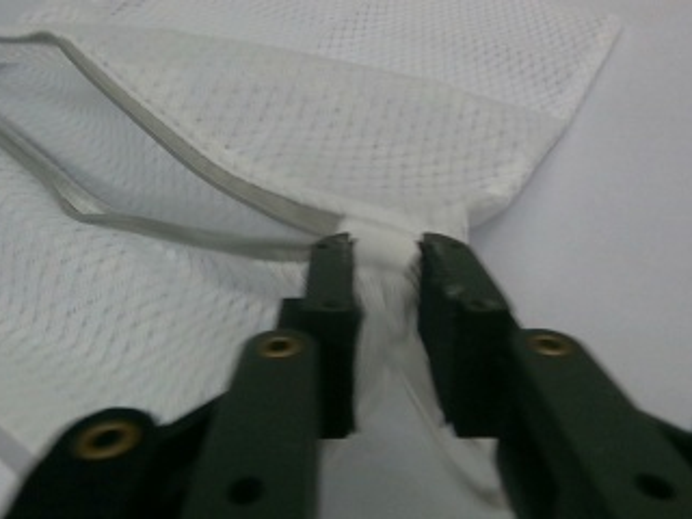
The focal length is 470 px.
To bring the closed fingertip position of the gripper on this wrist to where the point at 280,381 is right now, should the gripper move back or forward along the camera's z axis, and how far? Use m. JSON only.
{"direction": "back", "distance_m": 0.047}

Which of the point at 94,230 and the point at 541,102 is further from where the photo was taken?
the point at 541,102

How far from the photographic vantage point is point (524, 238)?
17.7 cm

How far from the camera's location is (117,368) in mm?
139

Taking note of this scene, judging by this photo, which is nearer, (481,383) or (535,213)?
(481,383)

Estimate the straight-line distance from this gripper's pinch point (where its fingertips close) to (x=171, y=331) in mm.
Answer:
76

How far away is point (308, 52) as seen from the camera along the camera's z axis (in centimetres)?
26.2

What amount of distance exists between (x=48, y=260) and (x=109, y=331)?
0.044 meters

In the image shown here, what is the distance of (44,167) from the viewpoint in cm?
20.1

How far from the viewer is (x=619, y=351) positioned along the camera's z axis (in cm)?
14.6

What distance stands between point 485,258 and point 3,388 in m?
0.156

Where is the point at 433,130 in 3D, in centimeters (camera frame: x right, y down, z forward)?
(3.9, -5.7, 20.5)

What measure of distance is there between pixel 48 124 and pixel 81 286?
4.16 inches

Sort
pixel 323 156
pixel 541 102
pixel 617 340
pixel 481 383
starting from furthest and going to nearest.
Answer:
pixel 541 102 > pixel 323 156 > pixel 617 340 > pixel 481 383

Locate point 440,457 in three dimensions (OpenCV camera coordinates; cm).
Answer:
(2.3, 4.8, 11.2)

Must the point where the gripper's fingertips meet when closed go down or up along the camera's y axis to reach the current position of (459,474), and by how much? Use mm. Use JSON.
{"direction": "down", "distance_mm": 44}

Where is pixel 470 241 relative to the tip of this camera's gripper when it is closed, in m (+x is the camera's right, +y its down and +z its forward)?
(0.035, -0.013, 0.065)

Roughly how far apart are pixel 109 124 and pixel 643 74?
0.901 feet

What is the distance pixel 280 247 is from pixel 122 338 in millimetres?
57

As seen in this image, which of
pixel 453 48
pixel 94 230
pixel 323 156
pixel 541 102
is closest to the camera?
pixel 94 230

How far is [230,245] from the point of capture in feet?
0.546

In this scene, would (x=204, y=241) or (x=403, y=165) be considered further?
(x=403, y=165)

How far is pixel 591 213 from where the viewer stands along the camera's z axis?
185 millimetres

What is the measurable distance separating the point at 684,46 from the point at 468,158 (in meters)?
0.185

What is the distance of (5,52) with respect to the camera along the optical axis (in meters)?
0.247

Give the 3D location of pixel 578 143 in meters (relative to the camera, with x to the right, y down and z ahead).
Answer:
(0.107, -0.053, 0.213)

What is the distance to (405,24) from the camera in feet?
0.937
